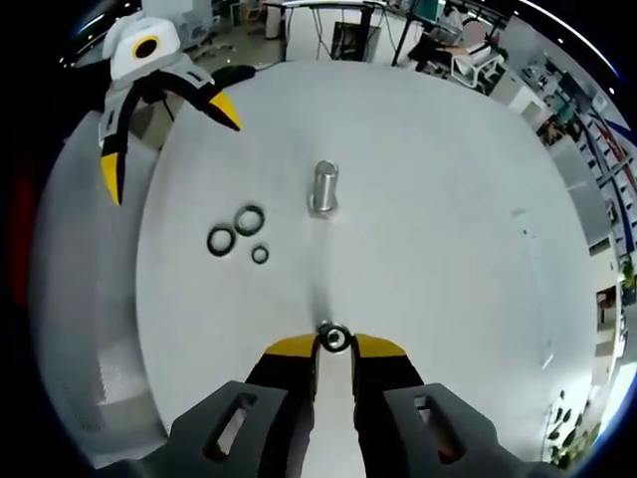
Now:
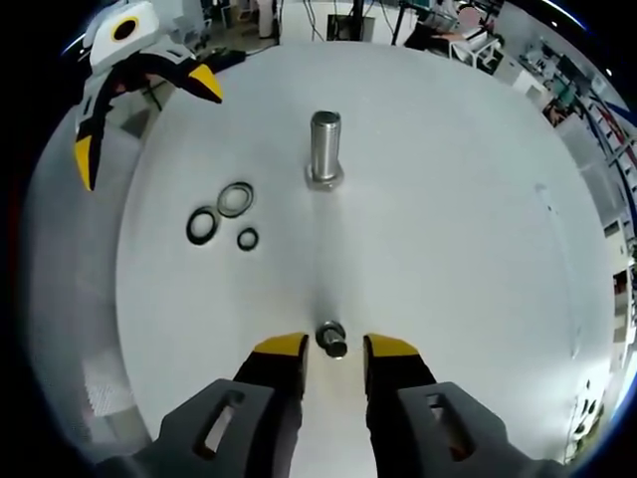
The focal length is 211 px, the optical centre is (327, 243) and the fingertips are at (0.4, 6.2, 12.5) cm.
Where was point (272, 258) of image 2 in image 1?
[280, 272]
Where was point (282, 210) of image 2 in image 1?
[288, 232]
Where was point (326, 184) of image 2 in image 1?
[324, 214]
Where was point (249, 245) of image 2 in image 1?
[261, 260]
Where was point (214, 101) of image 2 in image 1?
[233, 128]
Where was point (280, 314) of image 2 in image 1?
[285, 316]
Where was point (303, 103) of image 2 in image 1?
[308, 128]
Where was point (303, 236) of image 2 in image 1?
[304, 255]
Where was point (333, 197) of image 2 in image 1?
[330, 224]
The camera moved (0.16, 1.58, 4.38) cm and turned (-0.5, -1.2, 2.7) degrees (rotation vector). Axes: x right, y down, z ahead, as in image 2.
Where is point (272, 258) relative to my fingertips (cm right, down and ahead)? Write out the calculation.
Match in image 1: (280, 272)
Lens distortion: small
Corrected for the turn = (280, 272) rotated by (0.5, 1.2, -2.7) degrees = (286, 272)
Parallax in x = 286 - 272 = 14 px
Pixels from centre = 286 - 327 = -41 px
Depth = (focal length * move right - pixels from centre * move ahead) / parallax = (211 * 0.16 - (-41) * 4.38) / 14 = (33.76 - (-179.58)) / 14 = 213.34 / 14 = 15.2 cm
Right of the camera = (x - centre x) * depth / focal length = (272 - 327) * 15.2 / 211 = -4.0 cm
Down from the camera = (y - centre y) * depth / focal length = (258 - 243) * 15.2 / 211 = 1.1 cm
Offset = (right, down, depth) - fingertips = (-4.0, 1.1, 15.2) - (0.4, 6.2, 12.5) = (-4.4, -5.1, 2.7) cm
Between the fingers? no
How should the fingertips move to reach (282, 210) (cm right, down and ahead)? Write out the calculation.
Match in image 1: (288, 232)
Lens distortion: small
Corrected for the turn = (288, 232) rotated by (0.5, 1.2, -2.7) degrees = (292, 232)
Parallax in y = 232 - 210 = 22 px
Pixels from centre = 232 - 243 = -11 px
Depth = (focal length * move down - pixels from centre * move ahead) / parallax = (211 * 1.58 - (-11) * 4.38) / 22 = (333.38 - (-48.18)) / 22 = 381.56 / 22 = 17.3 cm
Right of the camera = (x - centre x) * depth / focal length = (282 - 327) * 17.3 / 211 = -3.7 cm
Down from the camera = (y - centre y) * depth / focal length = (210 - 243) * 17.3 / 211 = -2.7 cm
Offset = (right, down, depth) - fingertips = (-3.7, -2.7, 17.3) - (0.4, 6.2, 12.5) = (-4.1, -8.9, 4.8) cm
Between the fingers? no
